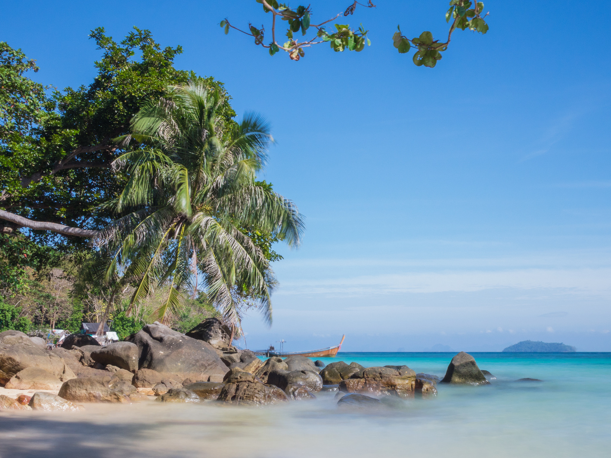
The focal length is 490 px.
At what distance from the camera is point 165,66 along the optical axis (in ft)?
56.3

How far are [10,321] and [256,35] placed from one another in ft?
118

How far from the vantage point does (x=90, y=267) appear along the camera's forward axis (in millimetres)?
15184

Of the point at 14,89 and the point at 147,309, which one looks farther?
the point at 147,309

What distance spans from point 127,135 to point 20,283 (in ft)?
25.4

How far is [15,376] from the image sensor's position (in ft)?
34.5

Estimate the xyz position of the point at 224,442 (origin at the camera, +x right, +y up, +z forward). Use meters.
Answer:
(-1.16, -3.04, 6.96)

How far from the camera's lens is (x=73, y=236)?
1555 cm

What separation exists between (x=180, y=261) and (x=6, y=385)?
215 inches

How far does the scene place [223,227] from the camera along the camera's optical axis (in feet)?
50.3

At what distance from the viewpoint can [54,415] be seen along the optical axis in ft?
25.0

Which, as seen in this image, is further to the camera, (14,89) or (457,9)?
(14,89)

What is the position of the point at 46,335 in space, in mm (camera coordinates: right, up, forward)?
(-17081, -7033, 32374)

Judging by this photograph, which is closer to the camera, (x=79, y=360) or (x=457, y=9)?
(x=457, y=9)

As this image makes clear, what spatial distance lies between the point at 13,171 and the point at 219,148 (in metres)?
5.94

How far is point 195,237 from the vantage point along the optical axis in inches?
581

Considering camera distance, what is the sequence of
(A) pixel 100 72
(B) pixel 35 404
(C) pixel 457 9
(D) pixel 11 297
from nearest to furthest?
(C) pixel 457 9 < (B) pixel 35 404 < (A) pixel 100 72 < (D) pixel 11 297

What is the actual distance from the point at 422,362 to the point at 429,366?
9850 millimetres

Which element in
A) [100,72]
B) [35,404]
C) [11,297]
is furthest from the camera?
[11,297]

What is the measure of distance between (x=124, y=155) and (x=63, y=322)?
28898 mm

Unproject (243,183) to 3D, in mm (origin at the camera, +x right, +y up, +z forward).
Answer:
(-1832, 1348, 14576)

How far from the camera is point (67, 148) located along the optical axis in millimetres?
15390

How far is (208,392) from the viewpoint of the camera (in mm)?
10501
